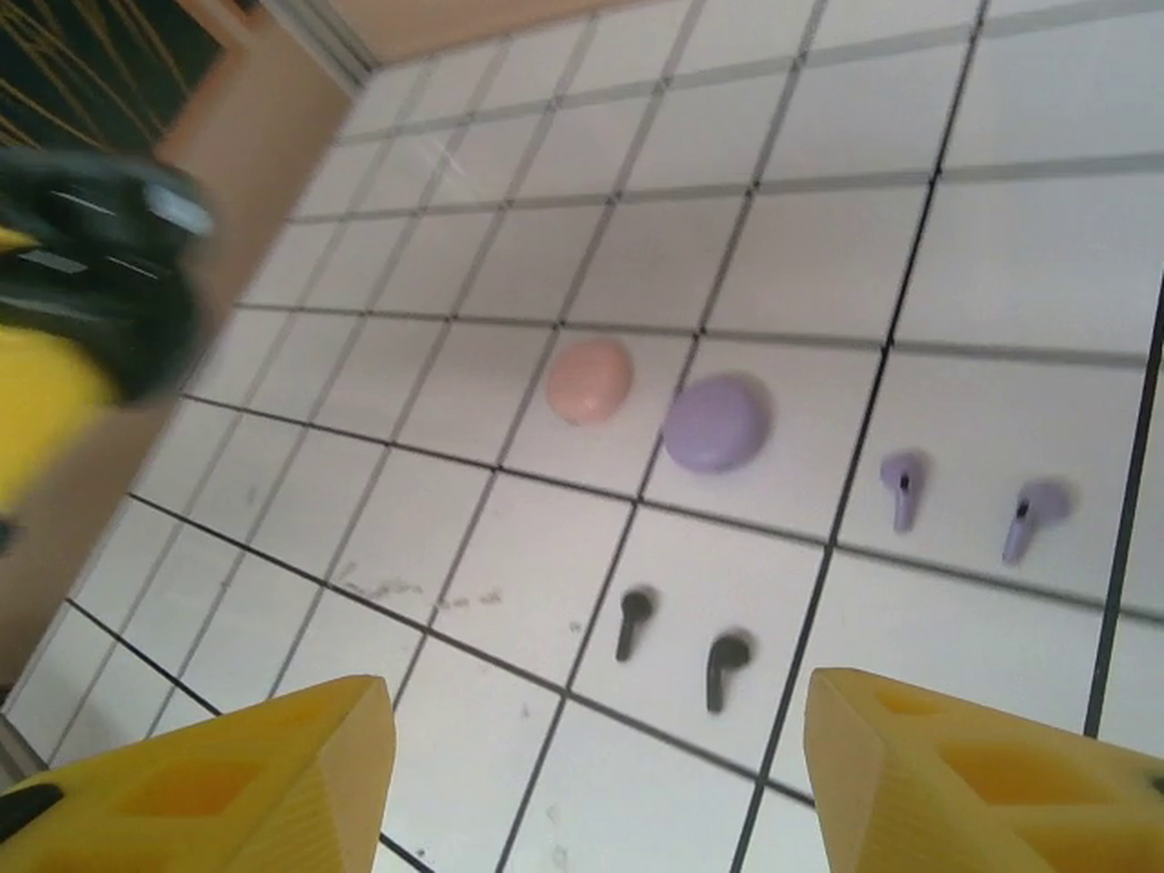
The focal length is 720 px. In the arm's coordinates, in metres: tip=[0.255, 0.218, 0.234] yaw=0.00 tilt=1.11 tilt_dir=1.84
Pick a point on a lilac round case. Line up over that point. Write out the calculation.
Lilac round case: pixel (717, 419)
Where the gripper would land: (897, 831)
Gap right in the picture ≈ -0.035 m
Gap up in the picture ≈ 0.174 m
Picture right, in the arm's axes = (cos(yaw), sin(yaw)) = (cos(0.00), sin(0.00)) = (1.000, 0.000)
Picture up, in the arm's axes = (-sin(yaw), cos(yaw)) = (0.000, 1.000)
Move = gap right × picture right + gap up × picture up = -0.035 × (1.000, 0.000) + 0.174 × (0.000, 1.000) = (-0.035, 0.174) m
Target = tip + move = (0.255, 0.218) + (-0.035, 0.174) = (0.220, 0.392) m
Length of the move = √((-0.035)² + 0.174²) = 0.177 m
Already lined up (within 0.02 m)? 0.177 ≥ 0.02, so no
